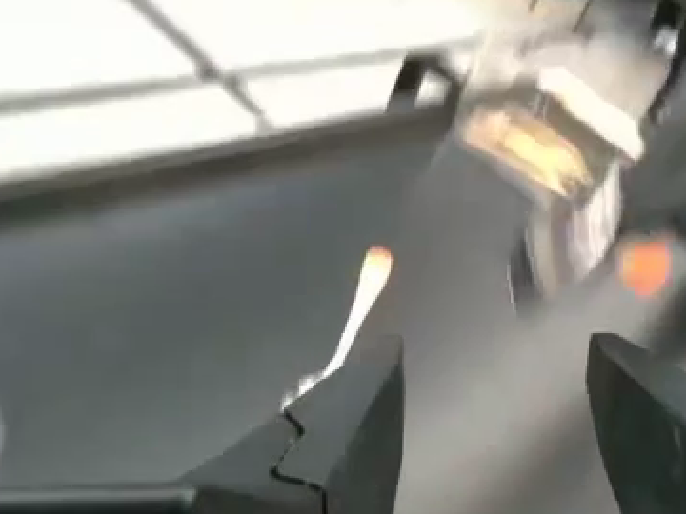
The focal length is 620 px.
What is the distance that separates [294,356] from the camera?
1.395 ft

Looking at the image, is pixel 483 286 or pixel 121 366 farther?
pixel 483 286

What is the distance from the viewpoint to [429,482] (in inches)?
14.98

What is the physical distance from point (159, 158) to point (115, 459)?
0.836ft

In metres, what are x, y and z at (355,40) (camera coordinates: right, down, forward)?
(0.067, -0.979, 2.814)

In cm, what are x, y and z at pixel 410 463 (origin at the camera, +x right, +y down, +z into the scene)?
(4.4, 13.0, 38.6)

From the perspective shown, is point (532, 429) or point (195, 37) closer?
point (532, 429)

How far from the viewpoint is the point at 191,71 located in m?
2.23

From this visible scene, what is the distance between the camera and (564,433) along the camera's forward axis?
1.416ft

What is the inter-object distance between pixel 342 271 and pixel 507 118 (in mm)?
370

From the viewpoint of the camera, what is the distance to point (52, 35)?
219.9 centimetres

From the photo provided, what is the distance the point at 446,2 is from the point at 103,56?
2.10 m

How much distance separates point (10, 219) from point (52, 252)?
0.129 feet

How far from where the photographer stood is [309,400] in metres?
0.08

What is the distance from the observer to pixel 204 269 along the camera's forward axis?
460 millimetres

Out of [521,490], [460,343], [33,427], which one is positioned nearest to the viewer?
[33,427]

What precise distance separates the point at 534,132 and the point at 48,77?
5.727 feet

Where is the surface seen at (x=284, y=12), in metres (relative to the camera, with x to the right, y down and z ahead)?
(-0.245, -1.093, 2.821)

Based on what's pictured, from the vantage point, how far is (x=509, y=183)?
65.6 cm

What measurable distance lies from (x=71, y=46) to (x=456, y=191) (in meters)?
1.95

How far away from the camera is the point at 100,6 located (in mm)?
2412

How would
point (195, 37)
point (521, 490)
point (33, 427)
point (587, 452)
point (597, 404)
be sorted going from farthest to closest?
1. point (195, 37)
2. point (587, 452)
3. point (521, 490)
4. point (33, 427)
5. point (597, 404)
